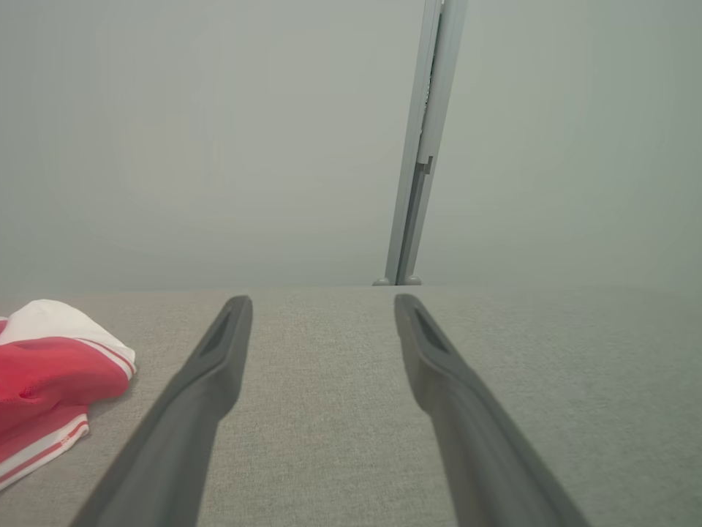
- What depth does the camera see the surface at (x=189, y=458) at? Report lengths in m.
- approximately 0.063 meters
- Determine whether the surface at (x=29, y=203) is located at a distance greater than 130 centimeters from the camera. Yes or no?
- no
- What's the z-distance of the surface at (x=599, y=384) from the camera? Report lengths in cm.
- approximately 32.5 centimeters
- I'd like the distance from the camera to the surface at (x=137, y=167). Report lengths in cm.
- approximately 59.4 centimeters
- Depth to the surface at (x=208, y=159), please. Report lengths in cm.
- approximately 61.8 centimeters
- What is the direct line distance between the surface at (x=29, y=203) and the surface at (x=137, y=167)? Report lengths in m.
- approximately 0.194 meters
